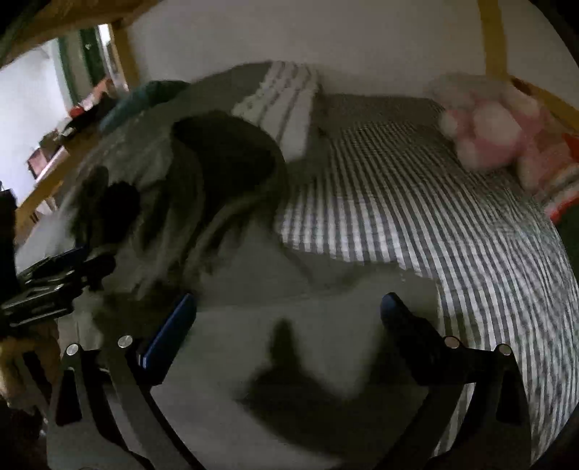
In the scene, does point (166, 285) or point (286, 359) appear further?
point (166, 285)

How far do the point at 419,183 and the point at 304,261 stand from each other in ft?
0.736

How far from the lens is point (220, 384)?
14.7 cm

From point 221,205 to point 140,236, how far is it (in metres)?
0.141

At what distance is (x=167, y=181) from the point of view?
1.118ft

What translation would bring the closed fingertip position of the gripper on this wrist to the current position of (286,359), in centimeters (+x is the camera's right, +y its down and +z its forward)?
(-0.3, 5.7, 2.3)

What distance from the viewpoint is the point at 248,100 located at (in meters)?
0.483

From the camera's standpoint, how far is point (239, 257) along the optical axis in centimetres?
23.1

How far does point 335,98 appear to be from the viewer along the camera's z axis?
729mm

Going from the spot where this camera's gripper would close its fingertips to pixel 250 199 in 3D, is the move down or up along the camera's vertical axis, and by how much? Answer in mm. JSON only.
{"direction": "up", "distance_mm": 85}

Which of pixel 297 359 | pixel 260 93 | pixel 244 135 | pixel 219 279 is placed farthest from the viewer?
pixel 260 93

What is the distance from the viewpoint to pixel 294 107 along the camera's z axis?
44.3 centimetres

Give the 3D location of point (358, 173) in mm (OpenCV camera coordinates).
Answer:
(112, -101, 336)

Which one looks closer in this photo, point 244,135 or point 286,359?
point 286,359

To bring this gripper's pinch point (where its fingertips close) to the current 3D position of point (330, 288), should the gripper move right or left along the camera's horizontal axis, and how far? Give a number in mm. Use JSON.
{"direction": "right", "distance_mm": 36}

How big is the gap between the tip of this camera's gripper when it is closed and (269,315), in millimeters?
65

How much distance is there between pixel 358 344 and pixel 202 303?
0.491 feet

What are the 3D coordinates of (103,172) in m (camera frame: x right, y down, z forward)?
(-0.395, -0.138, 0.342)

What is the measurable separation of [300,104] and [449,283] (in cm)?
47.7

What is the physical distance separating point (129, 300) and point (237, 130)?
0.950ft

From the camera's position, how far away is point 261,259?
0.224 metres

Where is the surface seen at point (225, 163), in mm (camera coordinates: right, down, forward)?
(-98, -114, 327)

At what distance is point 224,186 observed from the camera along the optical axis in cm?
31.5

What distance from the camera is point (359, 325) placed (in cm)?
15.5

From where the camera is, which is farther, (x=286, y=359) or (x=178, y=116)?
(x=178, y=116)

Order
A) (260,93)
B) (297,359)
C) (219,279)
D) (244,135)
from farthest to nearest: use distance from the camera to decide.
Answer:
(260,93), (244,135), (219,279), (297,359)

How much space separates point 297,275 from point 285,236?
0.061 metres
